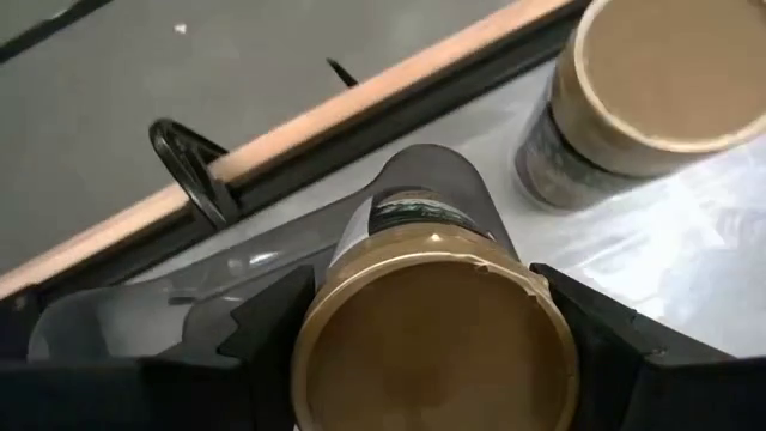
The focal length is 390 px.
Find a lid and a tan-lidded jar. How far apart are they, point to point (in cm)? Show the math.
Lid: at (672, 59), depth: about 11.3 cm
Tan-lidded jar: at (435, 345), depth: about 8.2 cm
Offset across the image: about 10.4 cm
Depth offset = 11.3 - 8.2 = 3.1 cm
Total distance = sqrt(offset across the image^2 + depth offset^2) = sqrt(10.4^2 + 3.1^2) = 10.9 cm
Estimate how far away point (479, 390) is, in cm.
8.4
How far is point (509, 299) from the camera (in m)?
0.078
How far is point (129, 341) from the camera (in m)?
0.231
